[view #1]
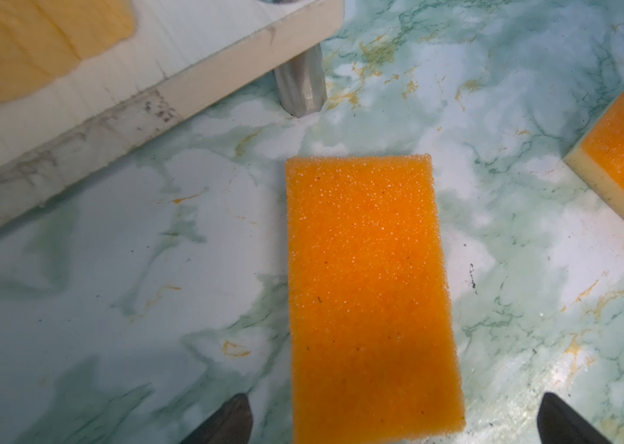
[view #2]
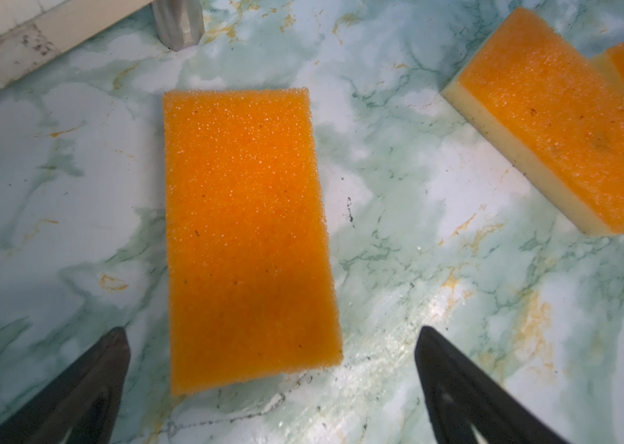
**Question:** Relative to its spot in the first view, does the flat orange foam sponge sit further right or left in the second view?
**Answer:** left

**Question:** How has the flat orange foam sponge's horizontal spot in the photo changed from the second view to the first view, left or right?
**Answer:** right

